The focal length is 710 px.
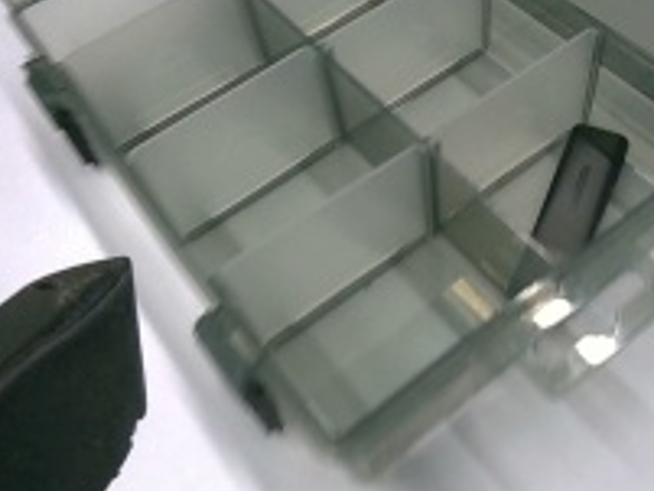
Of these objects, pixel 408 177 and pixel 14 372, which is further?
pixel 408 177

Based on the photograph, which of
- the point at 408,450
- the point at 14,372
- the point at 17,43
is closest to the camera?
the point at 14,372

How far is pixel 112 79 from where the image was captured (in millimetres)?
232

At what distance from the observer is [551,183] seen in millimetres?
209

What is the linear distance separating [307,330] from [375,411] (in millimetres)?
59

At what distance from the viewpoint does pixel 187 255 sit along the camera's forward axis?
0.577 feet

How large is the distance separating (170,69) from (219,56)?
0.057 feet

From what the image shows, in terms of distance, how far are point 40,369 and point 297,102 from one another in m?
0.154

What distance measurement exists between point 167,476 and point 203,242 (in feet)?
0.235

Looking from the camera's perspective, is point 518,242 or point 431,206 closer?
point 518,242

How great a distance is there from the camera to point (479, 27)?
0.785 feet

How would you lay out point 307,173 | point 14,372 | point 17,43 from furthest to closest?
point 17,43
point 307,173
point 14,372

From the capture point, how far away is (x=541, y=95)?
195 millimetres

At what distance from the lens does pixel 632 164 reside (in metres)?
0.210

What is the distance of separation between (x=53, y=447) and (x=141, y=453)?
0.419ft

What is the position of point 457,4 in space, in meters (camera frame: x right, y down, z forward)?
(0.042, -0.078, 0.224)

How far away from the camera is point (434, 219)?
0.204 metres

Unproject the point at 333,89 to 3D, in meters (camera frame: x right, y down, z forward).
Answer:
(0.003, -0.047, 0.213)

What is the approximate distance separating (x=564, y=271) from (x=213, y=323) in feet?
0.271

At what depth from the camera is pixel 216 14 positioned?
23.7 cm

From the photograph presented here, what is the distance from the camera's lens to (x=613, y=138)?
0.210 metres

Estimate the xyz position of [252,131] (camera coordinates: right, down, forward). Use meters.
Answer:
(-0.021, -0.034, 0.213)

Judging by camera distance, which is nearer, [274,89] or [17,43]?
[274,89]
